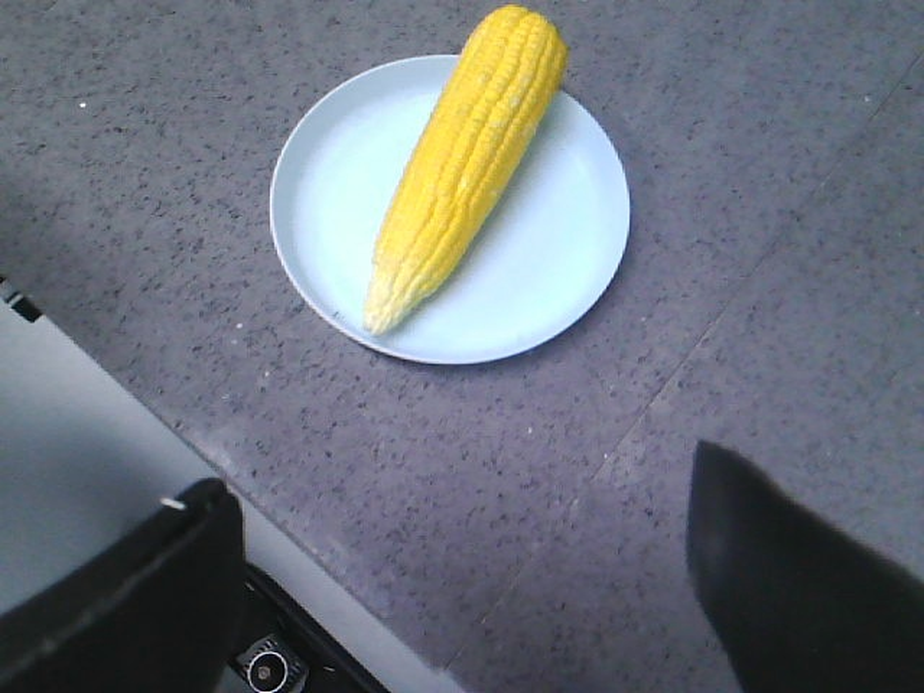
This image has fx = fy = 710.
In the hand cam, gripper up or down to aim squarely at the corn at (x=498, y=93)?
up
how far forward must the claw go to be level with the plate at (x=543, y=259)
0.268 metres
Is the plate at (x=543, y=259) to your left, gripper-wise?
no
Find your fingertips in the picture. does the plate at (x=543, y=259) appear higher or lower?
higher
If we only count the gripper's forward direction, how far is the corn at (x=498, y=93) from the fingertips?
0.266 metres
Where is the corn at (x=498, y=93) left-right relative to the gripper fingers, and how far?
right by 0.015 metres
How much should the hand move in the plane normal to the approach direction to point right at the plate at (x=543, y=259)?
right by 0.041 metres, down by 0.026 metres
